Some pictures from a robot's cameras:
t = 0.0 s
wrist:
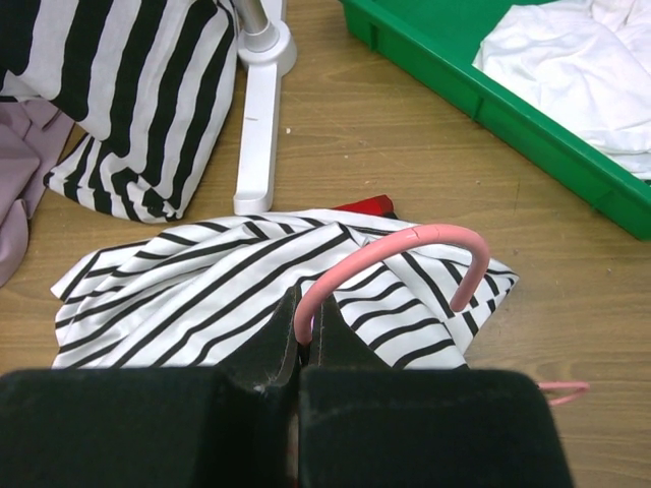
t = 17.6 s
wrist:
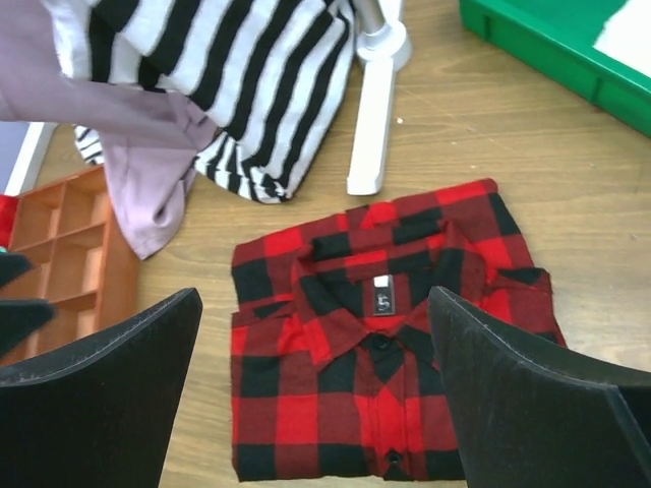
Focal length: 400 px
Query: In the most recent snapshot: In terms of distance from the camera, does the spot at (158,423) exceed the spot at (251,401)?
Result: no
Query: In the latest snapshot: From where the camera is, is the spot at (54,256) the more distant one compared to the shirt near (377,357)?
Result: yes
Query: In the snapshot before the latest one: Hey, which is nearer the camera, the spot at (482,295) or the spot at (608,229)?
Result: spot at (482,295)
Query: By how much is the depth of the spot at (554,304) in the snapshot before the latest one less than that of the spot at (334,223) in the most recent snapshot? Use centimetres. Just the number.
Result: 7.0
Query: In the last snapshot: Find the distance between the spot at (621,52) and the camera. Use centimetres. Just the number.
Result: 34.3
